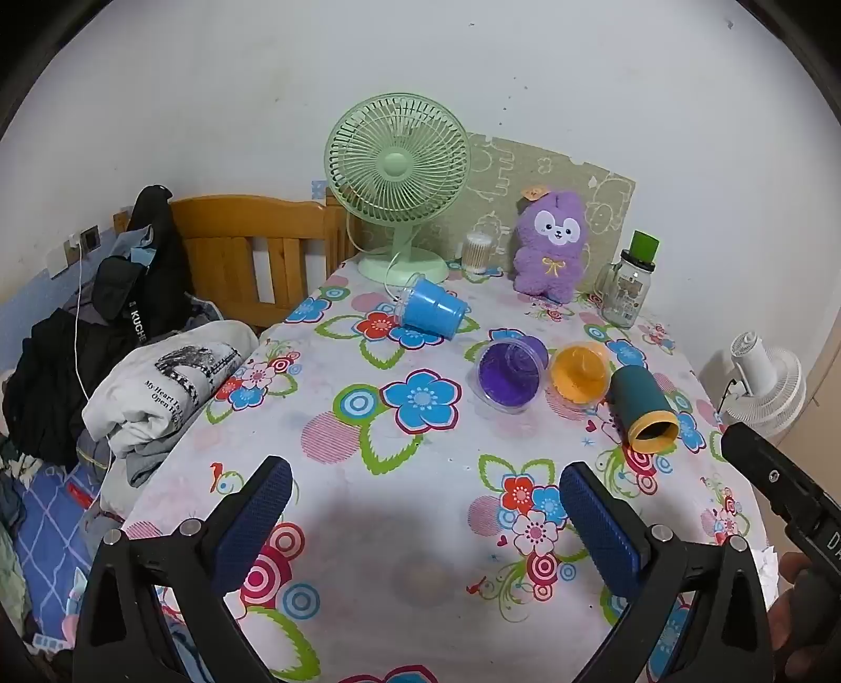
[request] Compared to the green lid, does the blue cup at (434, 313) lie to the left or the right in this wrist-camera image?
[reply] Left
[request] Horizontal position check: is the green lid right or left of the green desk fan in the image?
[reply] Right
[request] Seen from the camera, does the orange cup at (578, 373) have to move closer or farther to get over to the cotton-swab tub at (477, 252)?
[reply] Farther
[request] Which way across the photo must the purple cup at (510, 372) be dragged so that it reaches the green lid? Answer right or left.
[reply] Right
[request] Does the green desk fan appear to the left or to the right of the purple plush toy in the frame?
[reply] Left
